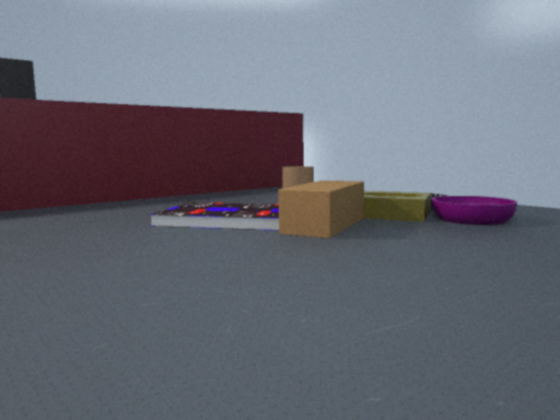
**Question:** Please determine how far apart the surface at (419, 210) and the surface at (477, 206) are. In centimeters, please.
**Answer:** 9.7

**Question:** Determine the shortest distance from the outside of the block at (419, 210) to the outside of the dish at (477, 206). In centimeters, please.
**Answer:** 0.7

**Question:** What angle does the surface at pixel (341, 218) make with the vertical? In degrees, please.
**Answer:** 0

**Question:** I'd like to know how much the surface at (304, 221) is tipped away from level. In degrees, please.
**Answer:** 90

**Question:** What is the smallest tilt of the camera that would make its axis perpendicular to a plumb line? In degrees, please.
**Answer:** 8

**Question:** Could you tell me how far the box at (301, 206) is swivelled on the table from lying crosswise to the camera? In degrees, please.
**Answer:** 64

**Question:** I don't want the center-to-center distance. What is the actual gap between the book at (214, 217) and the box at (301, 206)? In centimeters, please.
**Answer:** 0.7

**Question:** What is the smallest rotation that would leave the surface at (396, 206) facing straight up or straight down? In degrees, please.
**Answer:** 90

